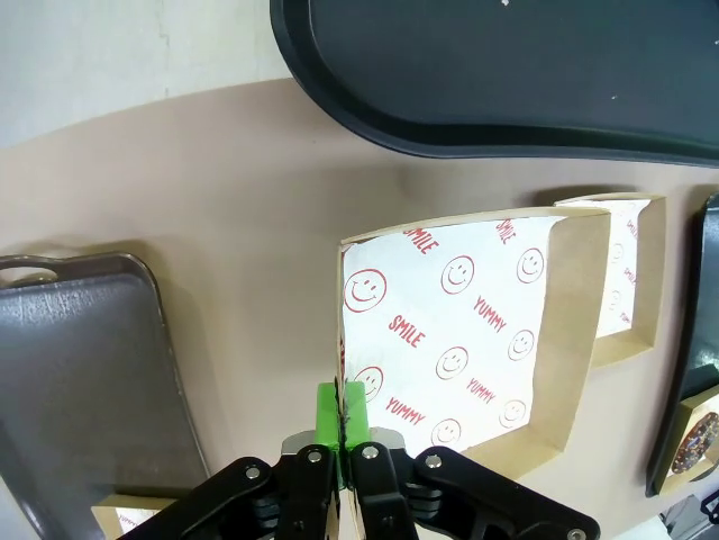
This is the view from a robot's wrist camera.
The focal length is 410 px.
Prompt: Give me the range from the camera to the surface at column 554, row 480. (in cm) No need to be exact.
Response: The surface at column 554, row 480 sits about 37 cm away.

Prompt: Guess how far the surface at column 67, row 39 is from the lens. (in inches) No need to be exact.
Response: Approximately 9 in.

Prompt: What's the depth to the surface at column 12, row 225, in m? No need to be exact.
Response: Roughly 0.26 m from the viewpoint.

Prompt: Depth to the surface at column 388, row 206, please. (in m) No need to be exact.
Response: Looks like 0.29 m.

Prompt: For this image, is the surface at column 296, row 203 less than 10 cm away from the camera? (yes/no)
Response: No

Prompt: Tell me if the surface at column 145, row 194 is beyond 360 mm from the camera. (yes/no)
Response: No

